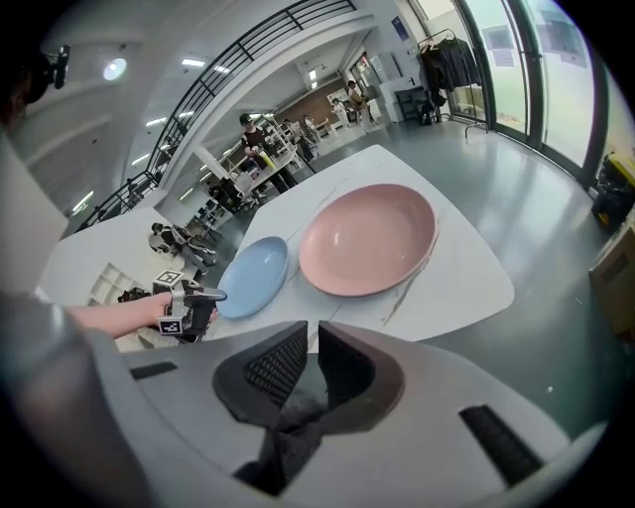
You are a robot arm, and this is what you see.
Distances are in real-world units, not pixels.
line length pixel [252, 280] to pixel [302, 291] ... 204 mm
depth of pixel [414, 231] ... 228 mm
pixel [325, 246] camera distance ... 320 mm
pixel [325, 246] distance from pixel [291, 213] ... 291 mm
